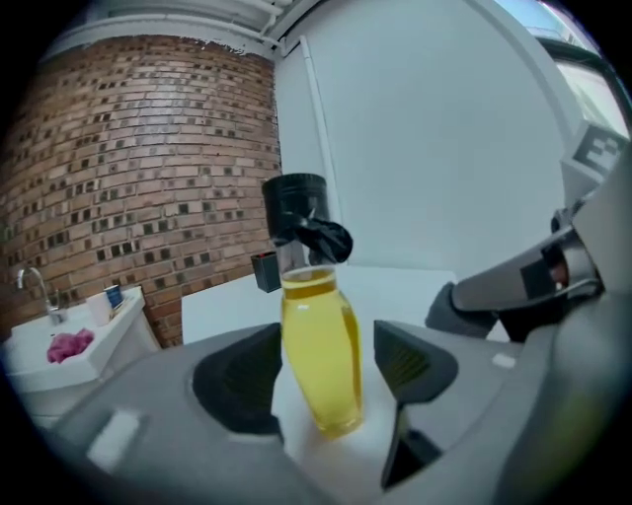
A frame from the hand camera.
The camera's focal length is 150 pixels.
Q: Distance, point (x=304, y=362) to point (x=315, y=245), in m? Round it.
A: Somewhere around 0.07 m.
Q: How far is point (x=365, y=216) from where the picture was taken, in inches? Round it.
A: About 22 in.
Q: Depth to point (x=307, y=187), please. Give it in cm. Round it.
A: The camera is 6 cm from point (x=307, y=187).
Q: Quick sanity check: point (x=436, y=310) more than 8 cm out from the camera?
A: Yes.
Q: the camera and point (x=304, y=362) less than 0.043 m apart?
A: No.
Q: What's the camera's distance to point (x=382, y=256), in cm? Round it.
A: Estimated at 54 cm.
